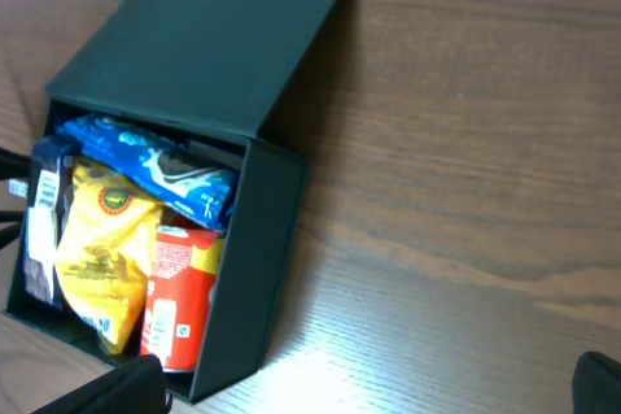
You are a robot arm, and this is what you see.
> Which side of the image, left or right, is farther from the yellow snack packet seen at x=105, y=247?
right
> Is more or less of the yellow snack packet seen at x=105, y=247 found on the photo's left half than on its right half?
more
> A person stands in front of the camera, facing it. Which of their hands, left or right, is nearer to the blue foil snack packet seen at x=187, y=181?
right
